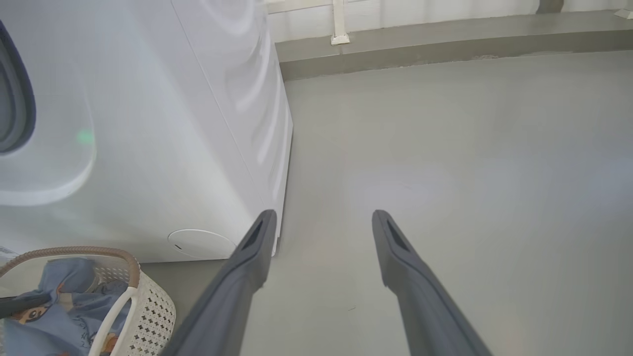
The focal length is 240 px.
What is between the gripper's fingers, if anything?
Nothing is between them, and they aren't touching anything that can be seen.
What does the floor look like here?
It is a plain, smooth grey floor.
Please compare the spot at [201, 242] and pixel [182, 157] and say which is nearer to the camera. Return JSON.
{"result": "pixel [182, 157]"}
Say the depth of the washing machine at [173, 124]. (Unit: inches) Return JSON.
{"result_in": 8.5}
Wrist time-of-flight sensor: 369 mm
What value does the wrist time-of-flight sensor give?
369 mm
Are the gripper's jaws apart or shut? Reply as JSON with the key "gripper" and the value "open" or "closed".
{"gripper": "open"}
